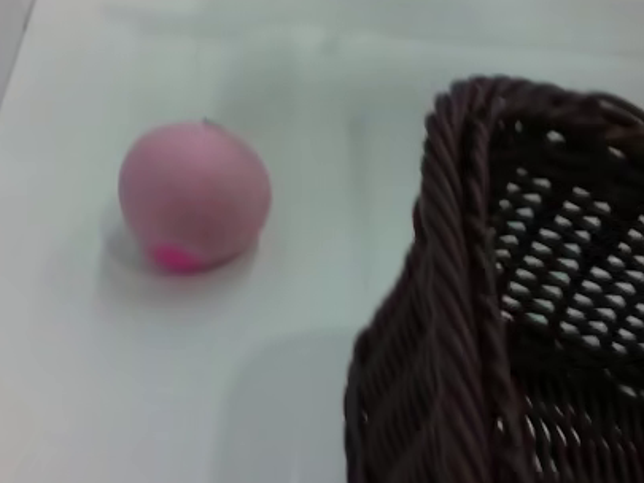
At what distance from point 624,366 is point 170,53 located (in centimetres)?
34.5

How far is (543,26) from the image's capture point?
64.8cm

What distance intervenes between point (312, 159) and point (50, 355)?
7.44 inches

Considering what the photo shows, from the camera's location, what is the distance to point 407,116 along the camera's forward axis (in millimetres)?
589

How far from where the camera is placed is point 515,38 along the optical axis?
639mm

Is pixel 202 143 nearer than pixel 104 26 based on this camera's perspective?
Yes

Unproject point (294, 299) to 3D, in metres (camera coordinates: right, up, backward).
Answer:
(-0.014, -0.030, -0.495)

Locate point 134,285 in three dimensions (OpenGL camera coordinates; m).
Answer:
(-0.098, -0.023, -0.500)

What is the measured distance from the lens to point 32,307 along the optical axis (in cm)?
49.0

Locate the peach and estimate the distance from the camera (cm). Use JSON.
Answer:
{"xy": [194, 197], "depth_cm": 45.3}

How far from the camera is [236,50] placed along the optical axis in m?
0.63

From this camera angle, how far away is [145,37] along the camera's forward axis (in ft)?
2.10

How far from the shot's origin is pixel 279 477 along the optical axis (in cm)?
43.1

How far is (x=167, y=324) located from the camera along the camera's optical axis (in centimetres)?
48.4

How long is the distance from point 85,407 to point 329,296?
133 mm

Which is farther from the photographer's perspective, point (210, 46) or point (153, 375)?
point (210, 46)

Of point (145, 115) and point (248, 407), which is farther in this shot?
point (145, 115)

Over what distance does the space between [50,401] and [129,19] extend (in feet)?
0.99
